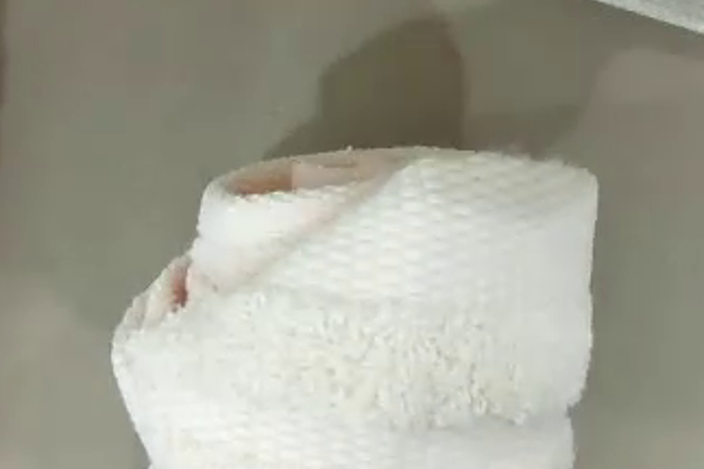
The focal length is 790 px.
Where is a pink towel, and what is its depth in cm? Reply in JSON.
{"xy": [362, 369], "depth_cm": 9.1}
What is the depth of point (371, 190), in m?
0.094
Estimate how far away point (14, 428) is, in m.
0.184
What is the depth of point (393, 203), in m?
0.091
